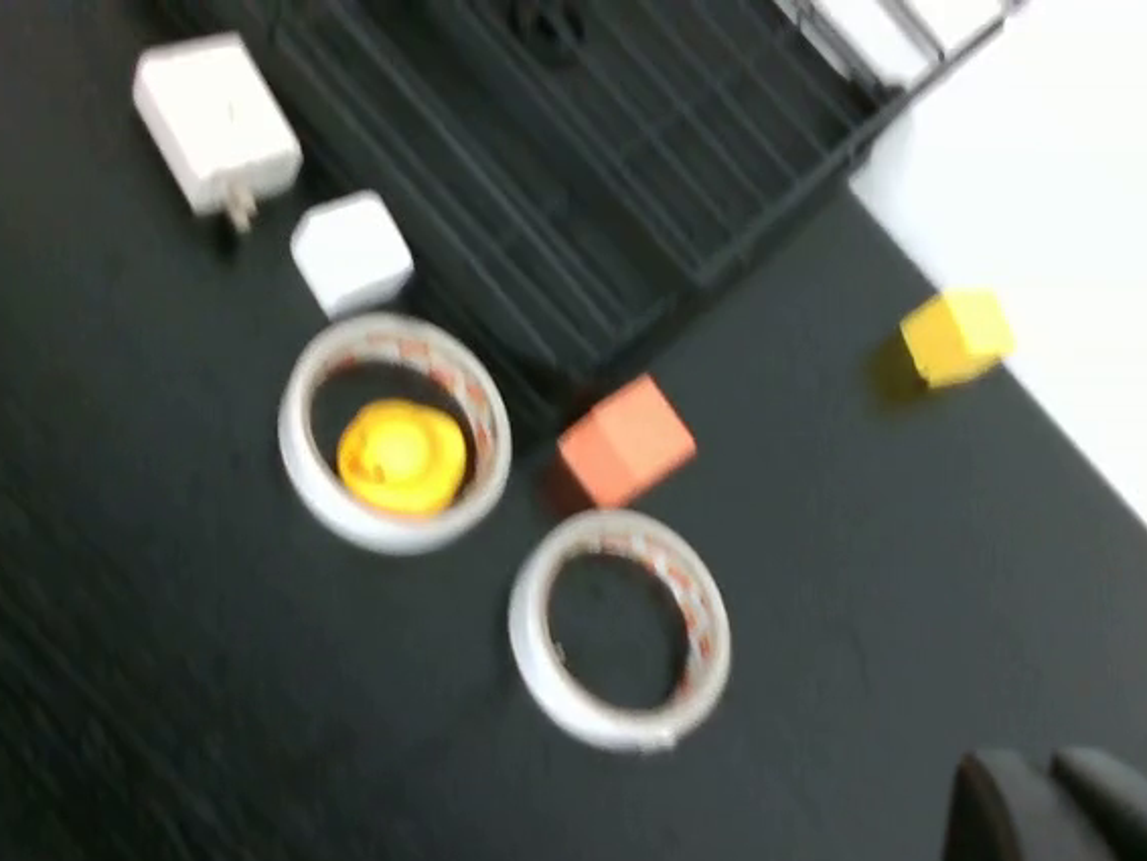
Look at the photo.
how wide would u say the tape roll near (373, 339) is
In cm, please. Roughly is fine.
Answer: 10 centimeters
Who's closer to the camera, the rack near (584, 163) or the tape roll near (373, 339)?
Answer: the tape roll
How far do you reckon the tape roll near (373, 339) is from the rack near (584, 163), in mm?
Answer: 152 millimeters
